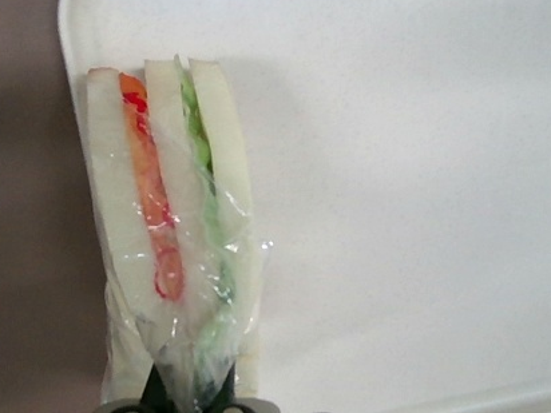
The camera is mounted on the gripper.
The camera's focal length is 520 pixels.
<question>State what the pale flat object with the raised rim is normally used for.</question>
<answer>Holding or carrying items</answer>
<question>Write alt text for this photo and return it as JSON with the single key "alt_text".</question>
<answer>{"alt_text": "A plastic-wrapped sandwich with red and green fillings near the left edge of a white tray, with gripper tips at the bottom."}</answer>
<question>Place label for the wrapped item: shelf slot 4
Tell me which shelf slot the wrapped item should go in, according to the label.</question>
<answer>The wrapped item should go in shelf slot 4.</answer>
<question>Depth order question: does point (494, 266) come after point (24, 326) going away from the camera? Yes or no?</question>
<answer>yes</answer>
<question>How far does the camera sit from the tray at (472, 146)?</question>
<answer>9.8 inches</answer>
<question>Depth-wise, the sandwich at (171, 199) or point (487, 233): which comes first?</question>
<answer>the sandwich at (171, 199)</answer>
<question>Could you estimate how far point (458, 183) is from the camera?</question>
<answer>10.0 inches</answer>
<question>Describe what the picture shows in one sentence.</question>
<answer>A white-bread sandwich in clear plastic wrap, with red and green layers, is at the left side of a pale tray, with dark gripper tips at the bottom of the view.</answer>
